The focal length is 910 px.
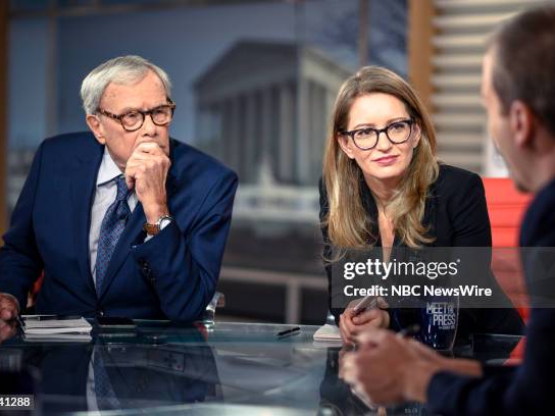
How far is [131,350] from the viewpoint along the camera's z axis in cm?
200

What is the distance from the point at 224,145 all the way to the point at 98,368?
5.26 meters

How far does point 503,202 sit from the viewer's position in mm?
2886

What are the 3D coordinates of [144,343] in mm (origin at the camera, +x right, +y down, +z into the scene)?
(-306, 311, 2093)

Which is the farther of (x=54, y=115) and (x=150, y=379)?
(x=54, y=115)

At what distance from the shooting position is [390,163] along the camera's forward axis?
8.44ft

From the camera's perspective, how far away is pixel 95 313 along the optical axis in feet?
8.69

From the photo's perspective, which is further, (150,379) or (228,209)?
(228,209)

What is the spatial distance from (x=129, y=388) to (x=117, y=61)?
1348 mm

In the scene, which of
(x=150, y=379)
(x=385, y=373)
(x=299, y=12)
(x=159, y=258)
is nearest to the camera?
(x=385, y=373)

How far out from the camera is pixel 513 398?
121cm

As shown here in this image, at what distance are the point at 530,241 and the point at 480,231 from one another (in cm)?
129

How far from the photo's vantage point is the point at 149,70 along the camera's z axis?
2704mm

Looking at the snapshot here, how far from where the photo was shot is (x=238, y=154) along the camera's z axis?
695cm

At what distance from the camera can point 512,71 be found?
127cm

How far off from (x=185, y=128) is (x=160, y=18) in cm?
88

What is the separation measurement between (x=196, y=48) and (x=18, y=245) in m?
4.41

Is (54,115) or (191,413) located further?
(54,115)

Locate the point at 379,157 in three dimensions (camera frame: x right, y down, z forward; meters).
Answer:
(0.29, -0.14, 2.57)

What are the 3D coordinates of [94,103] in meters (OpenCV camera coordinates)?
(-0.55, -0.31, 2.74)

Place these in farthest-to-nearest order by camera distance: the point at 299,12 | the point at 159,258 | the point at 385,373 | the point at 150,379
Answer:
the point at 299,12
the point at 159,258
the point at 150,379
the point at 385,373

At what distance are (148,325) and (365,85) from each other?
3.05 feet

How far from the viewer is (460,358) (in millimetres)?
1933
